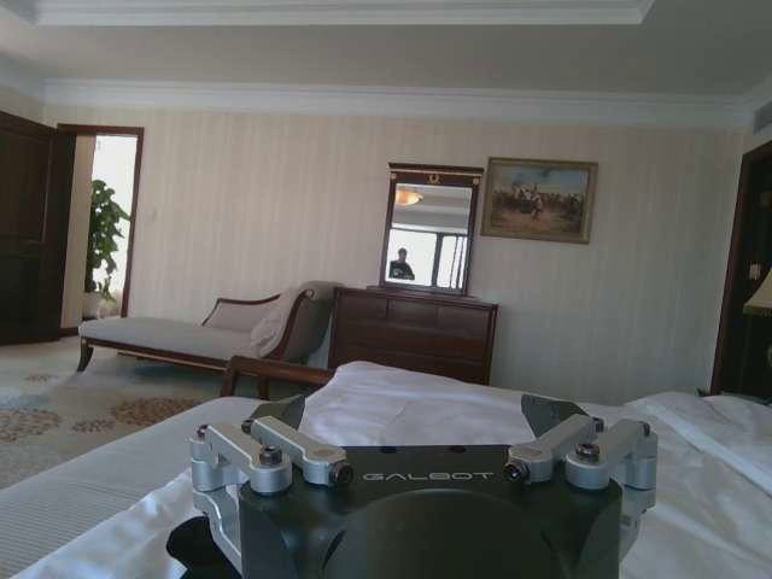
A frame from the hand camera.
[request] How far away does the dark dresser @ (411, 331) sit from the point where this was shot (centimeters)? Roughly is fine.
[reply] 330 cm.
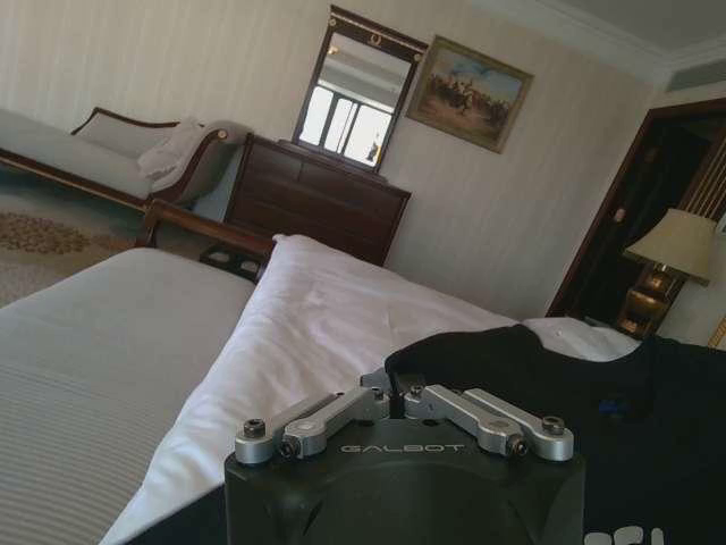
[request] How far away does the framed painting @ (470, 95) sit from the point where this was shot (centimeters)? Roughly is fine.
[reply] 332 cm.
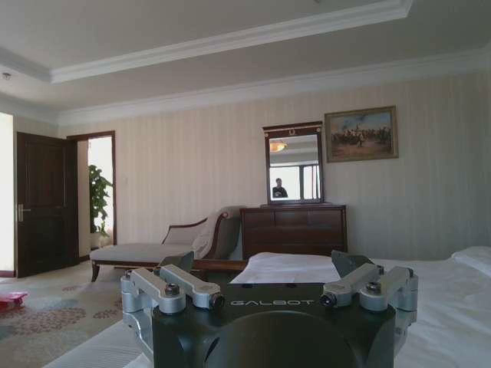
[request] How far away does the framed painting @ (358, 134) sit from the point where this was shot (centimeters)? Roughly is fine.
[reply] 354 cm.
